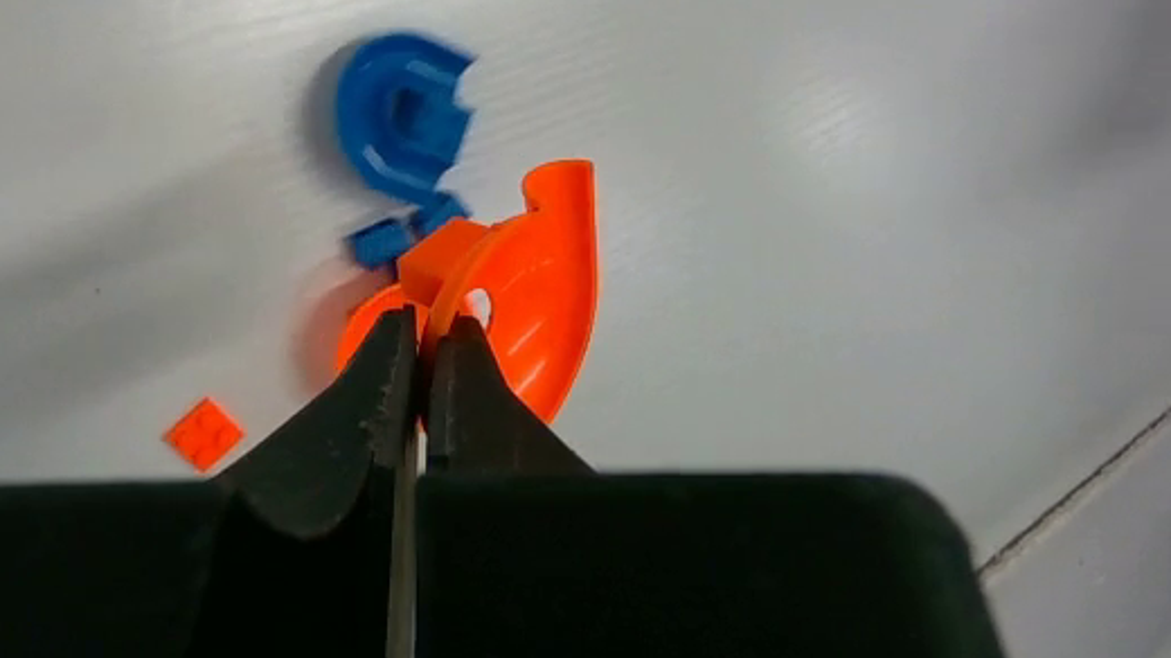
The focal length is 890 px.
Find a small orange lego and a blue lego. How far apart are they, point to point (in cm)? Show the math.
Small orange lego: pixel (206, 433), depth ≈ 25.0 cm
Blue lego: pixel (401, 125), depth ≈ 25.0 cm
Difference across the image ≈ 10.4 cm
Depth difference = 25.0 - 25.0 = 0.0 cm
Straight-line distance = sqrt(difference across the image^2 + depth difference^2) = sqrt(10.4^2 + 0.0^2) = 10.4 cm
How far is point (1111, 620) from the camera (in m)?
0.526
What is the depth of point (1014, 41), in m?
0.393
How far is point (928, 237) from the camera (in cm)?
38.8
